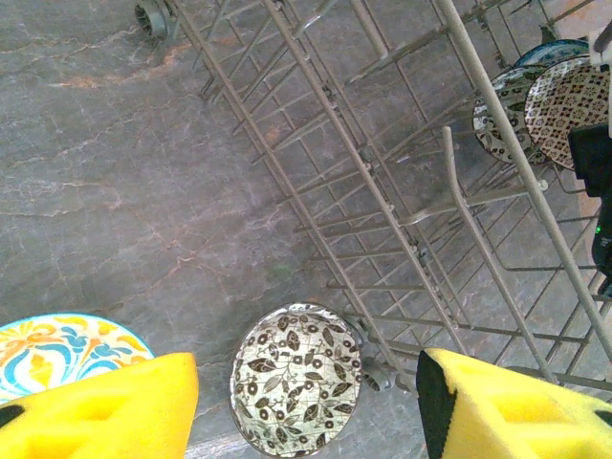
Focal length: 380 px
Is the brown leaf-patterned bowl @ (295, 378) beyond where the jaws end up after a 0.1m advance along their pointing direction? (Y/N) Y.
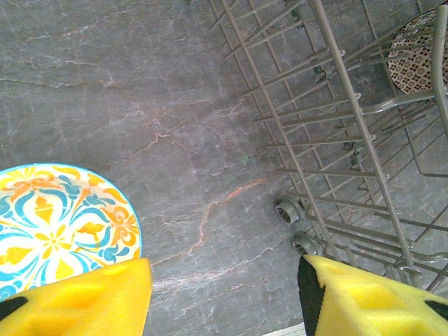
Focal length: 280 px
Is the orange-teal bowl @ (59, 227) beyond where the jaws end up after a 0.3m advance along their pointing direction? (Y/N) N.
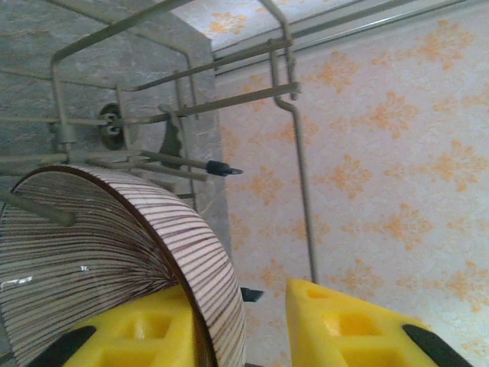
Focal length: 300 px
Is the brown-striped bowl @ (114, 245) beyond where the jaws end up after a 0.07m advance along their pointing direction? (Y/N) N.
